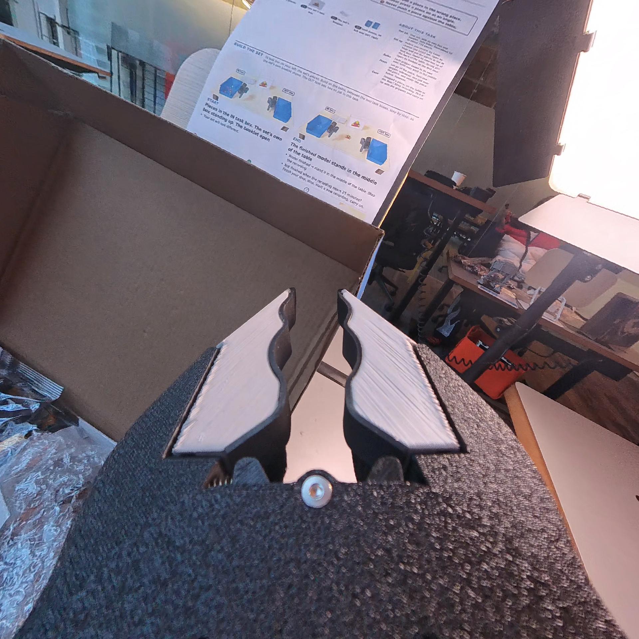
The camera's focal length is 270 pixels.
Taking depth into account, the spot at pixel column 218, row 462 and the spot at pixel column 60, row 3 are 723.9 centimeters apart.
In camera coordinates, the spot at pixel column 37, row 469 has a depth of 19.9 centimeters.
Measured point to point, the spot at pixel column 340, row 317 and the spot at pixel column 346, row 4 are 45.9 centimeters apart.
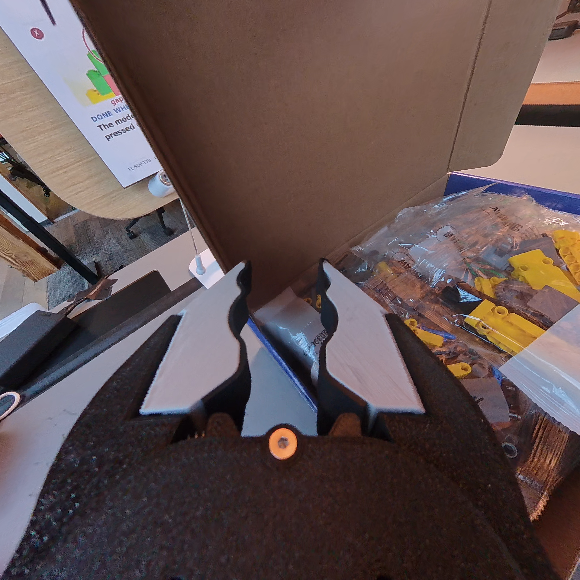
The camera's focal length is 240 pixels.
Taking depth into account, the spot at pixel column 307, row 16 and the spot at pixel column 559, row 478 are 27.5 centimeters apart.
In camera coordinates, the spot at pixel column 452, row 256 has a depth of 21.1 centimeters.
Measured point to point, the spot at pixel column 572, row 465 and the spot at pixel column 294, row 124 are 25.3 centimeters apart.
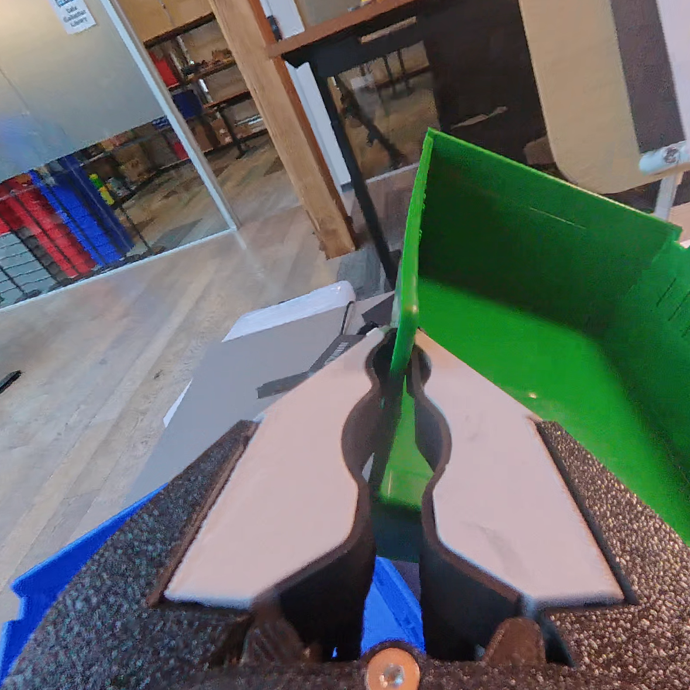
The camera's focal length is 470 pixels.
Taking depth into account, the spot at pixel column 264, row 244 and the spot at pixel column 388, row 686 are 367.2 centimeters apart.
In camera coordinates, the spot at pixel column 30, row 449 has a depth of 234.6 centimeters.
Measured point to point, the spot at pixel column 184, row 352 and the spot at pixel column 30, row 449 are 79.1 centimeters apart.
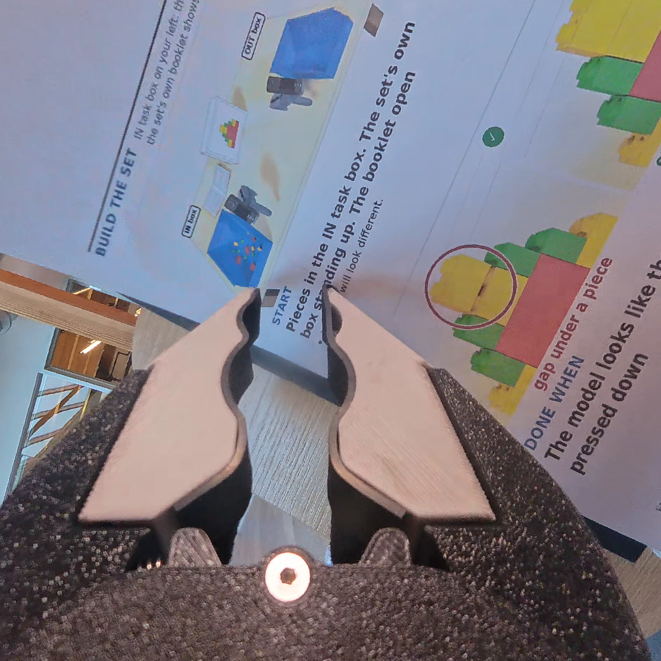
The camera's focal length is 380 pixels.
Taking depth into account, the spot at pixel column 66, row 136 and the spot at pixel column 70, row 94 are 1.6 centimeters apart.
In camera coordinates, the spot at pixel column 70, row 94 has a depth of 14.5 centimeters.
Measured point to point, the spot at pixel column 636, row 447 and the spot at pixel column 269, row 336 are 12.9 centimeters apart.
